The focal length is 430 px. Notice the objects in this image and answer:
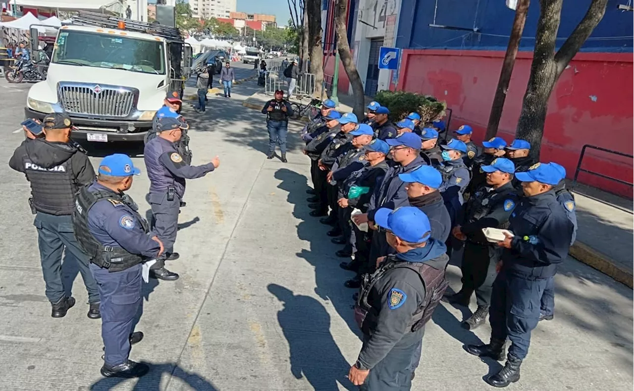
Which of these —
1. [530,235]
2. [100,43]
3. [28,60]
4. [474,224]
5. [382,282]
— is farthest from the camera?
[28,60]

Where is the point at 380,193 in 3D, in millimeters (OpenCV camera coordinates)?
(636, -25, 4324)

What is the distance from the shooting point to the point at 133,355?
3453mm

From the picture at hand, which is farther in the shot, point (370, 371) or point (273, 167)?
point (273, 167)

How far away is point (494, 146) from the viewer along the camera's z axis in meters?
5.98

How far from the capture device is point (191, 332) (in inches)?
150

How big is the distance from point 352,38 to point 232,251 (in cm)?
2702

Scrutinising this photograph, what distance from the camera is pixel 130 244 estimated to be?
290cm

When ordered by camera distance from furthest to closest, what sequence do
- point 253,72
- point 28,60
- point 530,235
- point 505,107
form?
point 253,72 → point 28,60 → point 505,107 → point 530,235

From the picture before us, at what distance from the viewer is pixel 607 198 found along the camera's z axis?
8602 millimetres

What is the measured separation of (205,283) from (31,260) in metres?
1.94

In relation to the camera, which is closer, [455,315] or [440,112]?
[455,315]

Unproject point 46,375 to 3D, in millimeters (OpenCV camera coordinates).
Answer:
(-1971, 1315, 3156)

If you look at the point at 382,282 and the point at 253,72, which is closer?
the point at 382,282

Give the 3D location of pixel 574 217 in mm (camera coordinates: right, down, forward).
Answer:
(2314, 200, 3891)

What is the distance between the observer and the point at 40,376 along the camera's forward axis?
3143 millimetres

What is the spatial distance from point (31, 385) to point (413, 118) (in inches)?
268

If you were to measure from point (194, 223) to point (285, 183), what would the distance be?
2690mm

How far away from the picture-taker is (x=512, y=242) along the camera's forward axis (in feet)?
11.1

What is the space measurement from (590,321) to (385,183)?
2.70 m

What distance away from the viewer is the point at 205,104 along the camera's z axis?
17344 mm

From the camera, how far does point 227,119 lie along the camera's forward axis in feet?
48.7

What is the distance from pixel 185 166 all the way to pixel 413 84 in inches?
645
